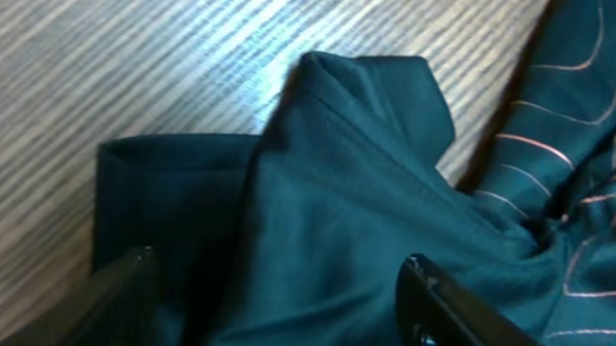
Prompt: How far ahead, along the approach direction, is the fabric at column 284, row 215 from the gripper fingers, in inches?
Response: For the fingertips to be even with the fabric at column 284, row 215, the arm must advance 1.3 inches.

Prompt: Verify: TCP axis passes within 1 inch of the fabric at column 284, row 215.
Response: Yes.

